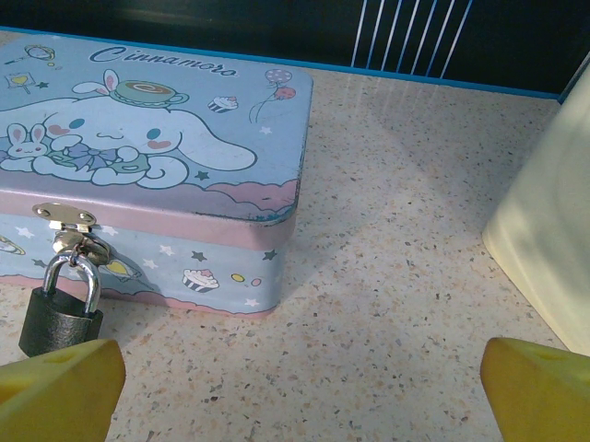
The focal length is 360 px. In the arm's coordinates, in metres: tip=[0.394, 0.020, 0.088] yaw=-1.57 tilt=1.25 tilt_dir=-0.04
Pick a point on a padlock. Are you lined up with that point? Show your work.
Padlock: at (60, 321)
Spot straight below the gripper: (279, 440)
Error right in the image: about -0.093 m
Error up in the image: about 0.034 m
Image right, in the arm's axes = (cos(yaw), sin(yaw)) = (cos(-1.57), sin(-1.57)) = (0.001, -1.000)
Image up, in the arm's axes = (-sin(yaw), cos(yaw)) = (1.000, 0.001)
Move = error right * image right + error up * image up = -0.093 * (0.001, -1.000) + 0.034 * (1.000, 0.001) = (0.034, 0.093) m
Target = tip + move = (0.394, 0.020) + (0.034, 0.093) = (0.428, 0.113) m
Length of the move = sqrt(0.034^2 + 0.093^2) = 0.099 m
Lined up (within 0.02 m)? 0.099 >= 0.02, so no
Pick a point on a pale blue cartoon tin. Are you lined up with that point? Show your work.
Pale blue cartoon tin: at (179, 146)
Spot straight below the gripper: (279, 440)
Error right in the image: about -0.052 m
Error up in the image: about 0.091 m
Image right, in the arm's axes = (cos(yaw), sin(yaw)) = (cos(-1.57), sin(-1.57)) = (0.001, -1.000)
Image up, in the arm's axes = (-sin(yaw), cos(yaw)) = (1.000, 0.001)
Move = error right * image right + error up * image up = -0.052 * (0.001, -1.000) + 0.091 * (1.000, 0.001) = (0.091, 0.052) m
Target = tip + move = (0.394, 0.020) + (0.091, 0.052) = (0.485, 0.072) m
Length of the move = sqrt(0.091^2 + 0.052^2) = 0.105 m
Lined up (within 0.02 m)? 0.105 >= 0.02, so no
